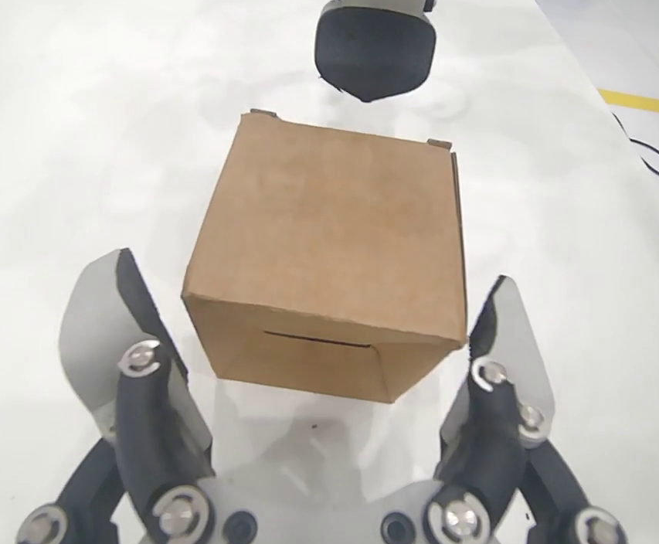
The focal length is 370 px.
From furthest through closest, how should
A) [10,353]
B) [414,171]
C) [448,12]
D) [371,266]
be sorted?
[448,12] → [10,353] → [414,171] → [371,266]

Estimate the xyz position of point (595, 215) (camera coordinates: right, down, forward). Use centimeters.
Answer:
(18.6, -4.0, 25.5)

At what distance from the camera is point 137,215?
0.669 feet

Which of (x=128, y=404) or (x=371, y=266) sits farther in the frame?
(x=371, y=266)

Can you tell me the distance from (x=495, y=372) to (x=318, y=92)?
0.850 ft

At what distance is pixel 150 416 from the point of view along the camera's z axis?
7.4 centimetres

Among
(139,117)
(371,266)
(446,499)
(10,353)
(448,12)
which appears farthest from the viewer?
(448,12)

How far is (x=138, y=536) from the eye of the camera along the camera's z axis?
129 mm

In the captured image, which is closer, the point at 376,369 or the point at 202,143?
the point at 376,369

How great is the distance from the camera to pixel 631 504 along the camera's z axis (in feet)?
0.52

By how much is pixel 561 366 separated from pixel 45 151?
0.32 m

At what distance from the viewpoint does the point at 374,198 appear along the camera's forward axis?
116mm

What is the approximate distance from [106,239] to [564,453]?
249 mm

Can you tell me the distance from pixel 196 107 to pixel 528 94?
0.29 metres

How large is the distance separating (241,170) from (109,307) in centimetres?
5.8

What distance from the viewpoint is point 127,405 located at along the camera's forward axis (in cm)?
7.4

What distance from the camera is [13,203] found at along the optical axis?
0.20m

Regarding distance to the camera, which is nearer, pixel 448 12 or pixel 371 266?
pixel 371 266

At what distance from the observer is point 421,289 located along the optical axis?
3.96 inches

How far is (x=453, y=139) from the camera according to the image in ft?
0.91

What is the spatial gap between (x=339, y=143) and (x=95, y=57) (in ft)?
0.87

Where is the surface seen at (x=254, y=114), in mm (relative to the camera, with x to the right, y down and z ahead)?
(-28, -58, 135)

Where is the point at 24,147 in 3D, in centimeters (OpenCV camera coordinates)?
(-19.1, -7.8, 21.9)
